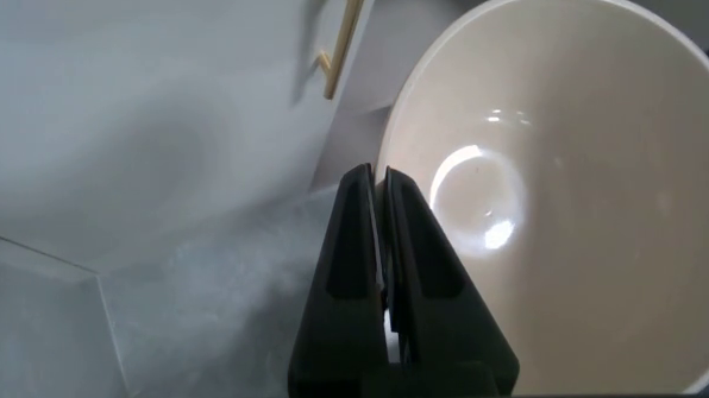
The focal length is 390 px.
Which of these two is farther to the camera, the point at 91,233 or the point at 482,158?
the point at 91,233

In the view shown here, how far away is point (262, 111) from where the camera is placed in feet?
1.372

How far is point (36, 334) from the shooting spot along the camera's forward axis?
494 millimetres

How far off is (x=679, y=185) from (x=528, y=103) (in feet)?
0.219

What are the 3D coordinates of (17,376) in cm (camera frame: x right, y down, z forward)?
(-38.1, 20.0, 42.9)

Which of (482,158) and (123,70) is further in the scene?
(123,70)

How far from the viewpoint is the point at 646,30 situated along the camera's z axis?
0.460ft

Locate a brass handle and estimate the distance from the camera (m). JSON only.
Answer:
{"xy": [344, 37], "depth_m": 0.311}

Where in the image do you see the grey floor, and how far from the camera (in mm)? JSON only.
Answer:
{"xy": [148, 302], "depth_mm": 794}

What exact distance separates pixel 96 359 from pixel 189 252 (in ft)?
0.835

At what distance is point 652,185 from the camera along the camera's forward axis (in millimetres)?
162

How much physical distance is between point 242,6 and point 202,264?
0.685 meters

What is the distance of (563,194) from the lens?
179 mm

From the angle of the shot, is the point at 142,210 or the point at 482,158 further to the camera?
the point at 142,210

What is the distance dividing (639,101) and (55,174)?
44.2 cm

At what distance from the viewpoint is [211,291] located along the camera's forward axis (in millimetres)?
836

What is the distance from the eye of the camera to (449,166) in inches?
6.84

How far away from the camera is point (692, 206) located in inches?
6.00

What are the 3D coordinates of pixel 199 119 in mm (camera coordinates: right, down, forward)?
(-152, -78, 378)
